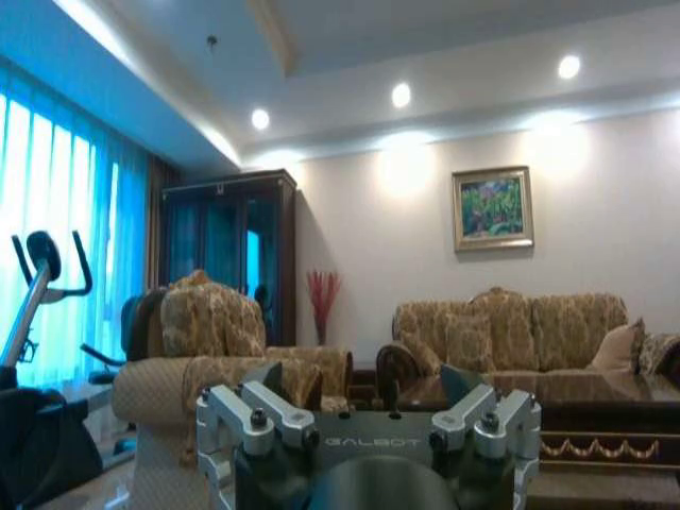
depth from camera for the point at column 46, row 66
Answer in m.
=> Approximately 2.697 m
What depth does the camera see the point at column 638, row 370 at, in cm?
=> Approximately 247.8 cm
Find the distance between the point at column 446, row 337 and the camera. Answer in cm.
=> Approximately 313.7 cm
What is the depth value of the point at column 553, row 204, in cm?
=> Approximately 348.2 cm
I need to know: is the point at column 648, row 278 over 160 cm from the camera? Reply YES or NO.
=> YES
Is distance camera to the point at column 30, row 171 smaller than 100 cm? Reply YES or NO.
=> NO
